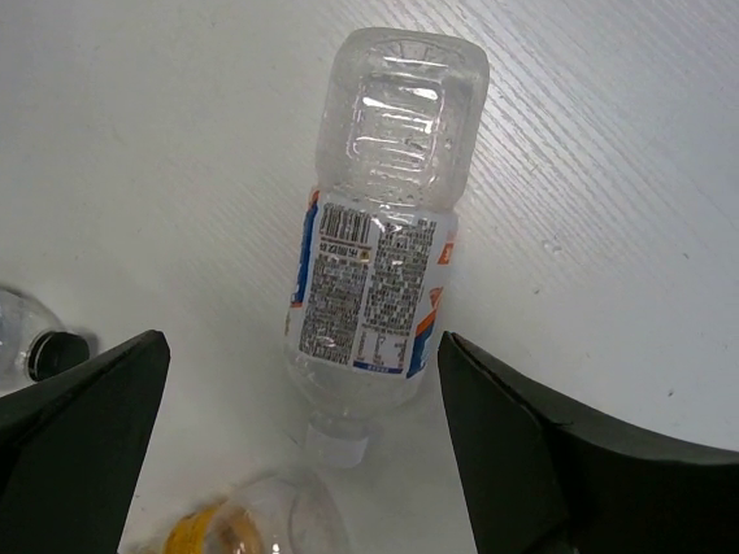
Estimate the distance from the fingertips to the labelled bottle seen at (405, 97). Answer in centimetres.
10.9
